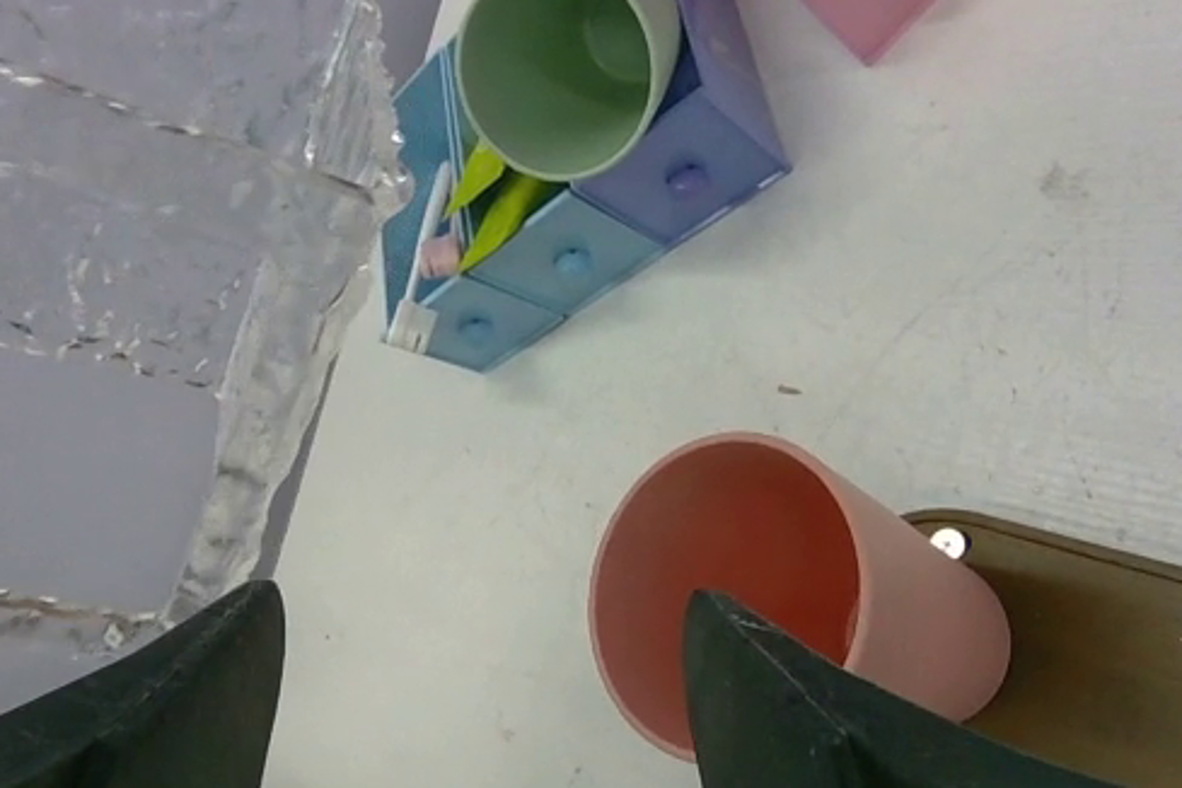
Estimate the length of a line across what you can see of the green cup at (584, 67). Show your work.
True size ≈ 9.1 cm
Endpoints: (455, 67), (673, 67)
Apparent size = 673 - 455 = 218 px
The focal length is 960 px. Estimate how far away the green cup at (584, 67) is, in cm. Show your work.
Depth = focal length · true size / apparent size = 960 · 9.1 / 218 = 40.1 cm
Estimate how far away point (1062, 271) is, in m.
0.349
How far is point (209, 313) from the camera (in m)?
0.158
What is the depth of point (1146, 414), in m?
0.319
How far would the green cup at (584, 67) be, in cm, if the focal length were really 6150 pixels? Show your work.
Depth = focal length · true size / apparent size = 6150 · 9.1 / 218 = 256.7 cm
